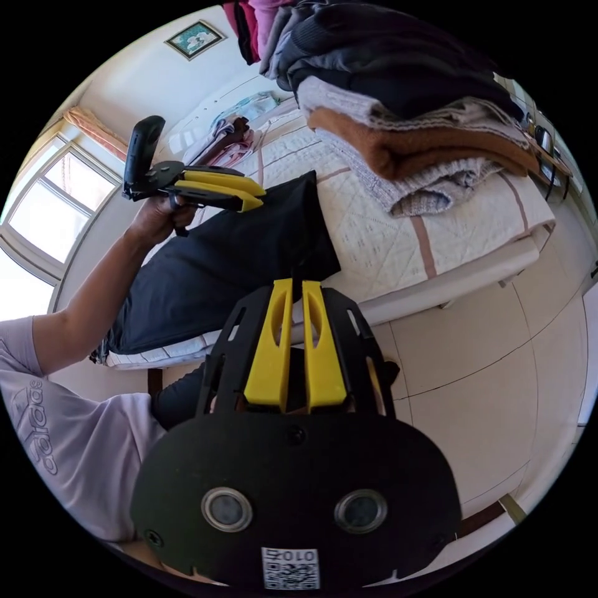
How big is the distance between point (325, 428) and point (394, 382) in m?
0.722

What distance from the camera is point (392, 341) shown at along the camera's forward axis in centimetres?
65.9

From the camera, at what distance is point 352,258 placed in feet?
0.618

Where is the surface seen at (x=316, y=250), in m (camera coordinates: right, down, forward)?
(0.020, -0.063, 0.191)

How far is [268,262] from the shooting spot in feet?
0.715

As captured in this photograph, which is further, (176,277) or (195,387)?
(176,277)

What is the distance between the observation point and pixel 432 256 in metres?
0.162

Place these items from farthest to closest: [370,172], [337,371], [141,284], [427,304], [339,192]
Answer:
1. [141,284]
2. [427,304]
3. [339,192]
4. [370,172]
5. [337,371]

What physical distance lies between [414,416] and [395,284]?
0.680 m

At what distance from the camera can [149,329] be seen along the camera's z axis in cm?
35.0

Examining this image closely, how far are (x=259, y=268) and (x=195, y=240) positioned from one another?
21.3cm

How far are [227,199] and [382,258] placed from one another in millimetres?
187

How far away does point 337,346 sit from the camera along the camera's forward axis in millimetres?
76

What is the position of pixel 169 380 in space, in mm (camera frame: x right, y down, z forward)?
(-1114, 644, 1186)

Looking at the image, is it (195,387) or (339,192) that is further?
(195,387)

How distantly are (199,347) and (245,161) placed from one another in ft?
1.792

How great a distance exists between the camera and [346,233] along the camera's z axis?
0.604 ft

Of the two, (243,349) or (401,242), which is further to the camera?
(401,242)

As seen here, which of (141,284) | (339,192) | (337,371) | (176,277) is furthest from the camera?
(141,284)

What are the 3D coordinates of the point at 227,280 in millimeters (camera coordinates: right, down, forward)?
(-109, -39, 255)

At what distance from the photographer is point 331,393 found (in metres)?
0.061

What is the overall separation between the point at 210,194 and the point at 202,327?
221mm

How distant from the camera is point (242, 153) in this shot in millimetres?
423
